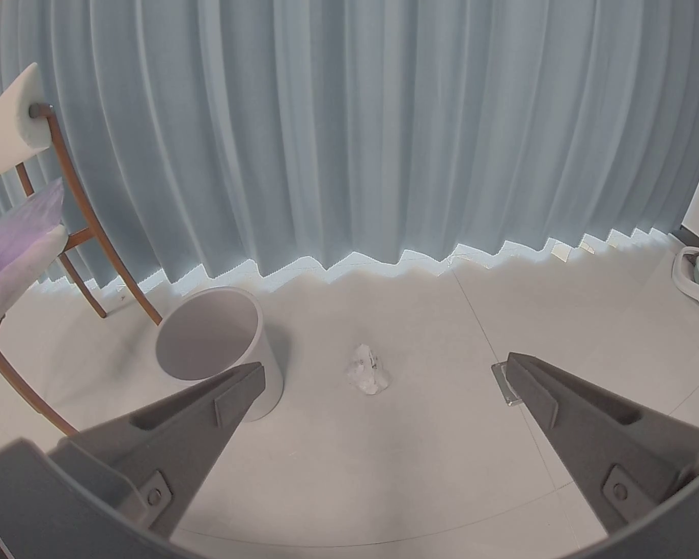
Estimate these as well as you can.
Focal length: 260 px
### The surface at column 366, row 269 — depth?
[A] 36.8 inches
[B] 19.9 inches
A

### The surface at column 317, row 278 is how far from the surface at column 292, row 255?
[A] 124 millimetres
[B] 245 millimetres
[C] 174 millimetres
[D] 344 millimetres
A

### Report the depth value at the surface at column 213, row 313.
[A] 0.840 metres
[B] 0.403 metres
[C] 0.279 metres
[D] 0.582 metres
D

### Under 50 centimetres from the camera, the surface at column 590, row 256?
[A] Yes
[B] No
B

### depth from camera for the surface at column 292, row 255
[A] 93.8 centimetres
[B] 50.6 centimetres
A

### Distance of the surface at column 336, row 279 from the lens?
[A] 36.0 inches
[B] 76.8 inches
A

